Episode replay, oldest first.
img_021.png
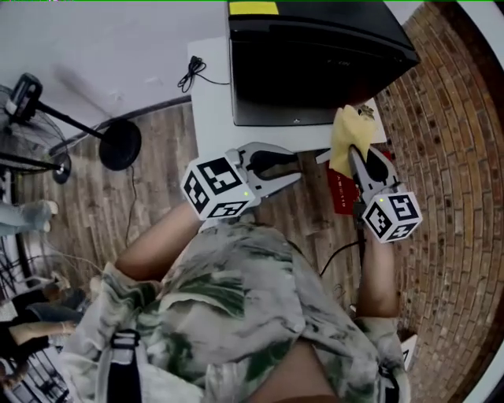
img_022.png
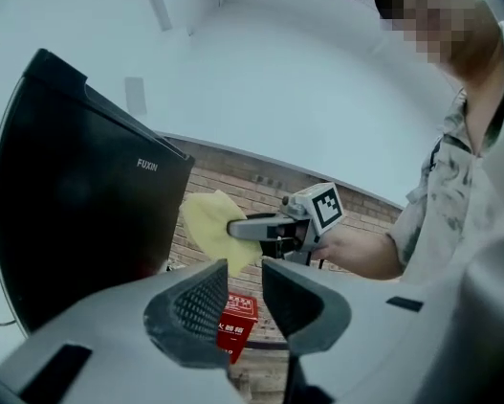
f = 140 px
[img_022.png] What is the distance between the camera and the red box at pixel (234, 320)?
712 millimeters
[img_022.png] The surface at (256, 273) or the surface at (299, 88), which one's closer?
the surface at (299, 88)
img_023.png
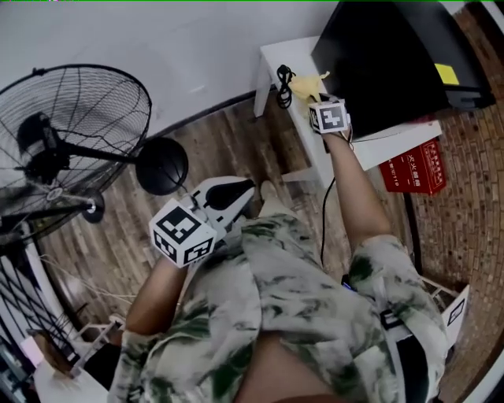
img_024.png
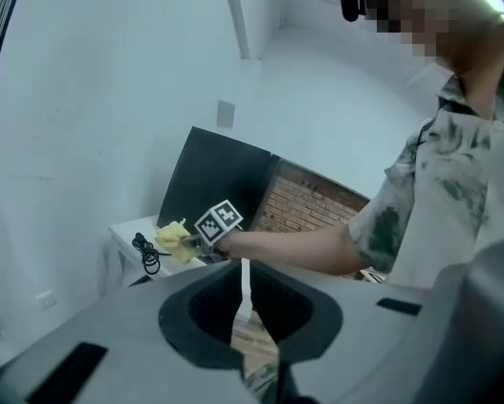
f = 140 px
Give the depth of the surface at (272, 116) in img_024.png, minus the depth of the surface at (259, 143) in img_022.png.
391 millimeters
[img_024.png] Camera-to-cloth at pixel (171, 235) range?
382 millimeters
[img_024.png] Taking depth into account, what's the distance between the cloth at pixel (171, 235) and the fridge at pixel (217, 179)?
245 millimeters
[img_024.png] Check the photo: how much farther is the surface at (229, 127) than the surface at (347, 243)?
876 millimeters
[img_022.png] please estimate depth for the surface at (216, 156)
888 millimeters
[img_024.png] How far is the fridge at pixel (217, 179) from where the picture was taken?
507 millimeters
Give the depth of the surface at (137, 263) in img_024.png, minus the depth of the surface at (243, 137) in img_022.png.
-333 millimeters
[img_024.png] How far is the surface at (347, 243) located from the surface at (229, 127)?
1212 millimeters
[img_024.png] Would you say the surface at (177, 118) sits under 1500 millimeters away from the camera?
yes
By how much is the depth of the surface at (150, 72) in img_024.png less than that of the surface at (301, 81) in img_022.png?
341 millimeters
